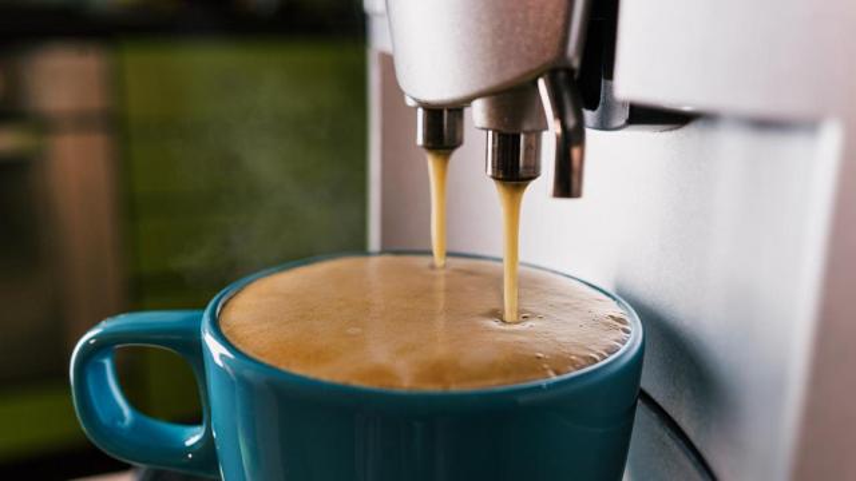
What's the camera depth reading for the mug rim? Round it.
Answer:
roughly 10 in
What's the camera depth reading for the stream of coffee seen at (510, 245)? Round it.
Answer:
roughly 12 in
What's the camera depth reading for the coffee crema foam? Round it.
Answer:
roughly 12 in
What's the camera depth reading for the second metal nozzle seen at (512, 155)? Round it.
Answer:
roughly 11 in
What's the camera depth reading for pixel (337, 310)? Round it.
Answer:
roughly 12 in
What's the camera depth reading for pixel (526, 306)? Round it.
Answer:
roughly 12 in
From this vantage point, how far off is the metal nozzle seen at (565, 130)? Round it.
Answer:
roughly 10 in
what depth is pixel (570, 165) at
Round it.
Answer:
roughly 10 in
